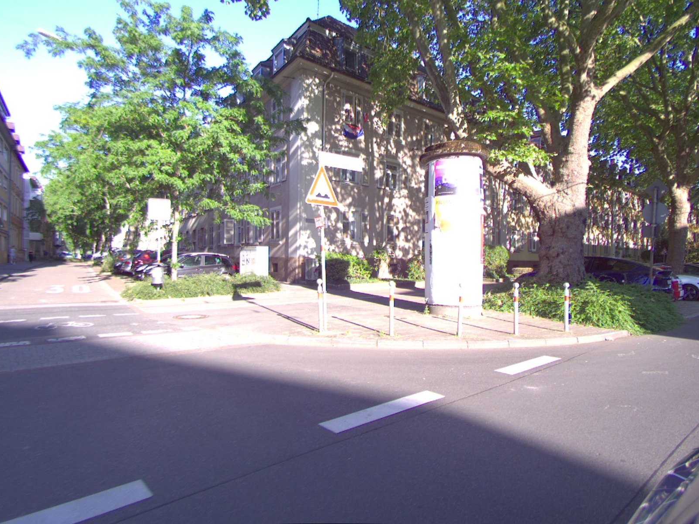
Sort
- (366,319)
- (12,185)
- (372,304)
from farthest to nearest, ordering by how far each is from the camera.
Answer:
1. (12,185)
2. (372,304)
3. (366,319)

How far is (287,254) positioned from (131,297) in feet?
29.6

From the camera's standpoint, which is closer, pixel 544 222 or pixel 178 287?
pixel 544 222

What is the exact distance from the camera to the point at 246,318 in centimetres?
928

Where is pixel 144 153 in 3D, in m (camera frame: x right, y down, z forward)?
(-6.96, -3.55, 14.40)

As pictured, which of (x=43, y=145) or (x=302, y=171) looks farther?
(x=43, y=145)

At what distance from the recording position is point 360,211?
75.6 feet

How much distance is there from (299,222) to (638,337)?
1475cm

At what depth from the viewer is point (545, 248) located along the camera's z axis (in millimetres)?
12870

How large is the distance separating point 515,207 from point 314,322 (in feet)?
100

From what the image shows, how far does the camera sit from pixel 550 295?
11.8 meters

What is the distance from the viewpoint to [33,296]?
571 inches

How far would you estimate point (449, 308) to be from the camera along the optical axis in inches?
415

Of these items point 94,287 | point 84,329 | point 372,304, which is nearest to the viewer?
point 84,329

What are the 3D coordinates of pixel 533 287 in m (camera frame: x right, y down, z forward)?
(4.84, 0.63, 11.61)

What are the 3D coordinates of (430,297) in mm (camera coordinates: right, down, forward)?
(2013, 836, 10895)

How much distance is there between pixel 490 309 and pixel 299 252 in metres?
11.1

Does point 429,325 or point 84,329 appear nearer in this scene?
point 84,329

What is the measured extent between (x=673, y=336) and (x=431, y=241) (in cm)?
517

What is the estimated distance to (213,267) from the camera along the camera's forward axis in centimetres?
1916

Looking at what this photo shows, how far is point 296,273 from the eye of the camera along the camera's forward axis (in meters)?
20.5

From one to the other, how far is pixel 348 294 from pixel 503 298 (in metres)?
5.55

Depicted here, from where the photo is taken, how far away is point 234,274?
16.2 m
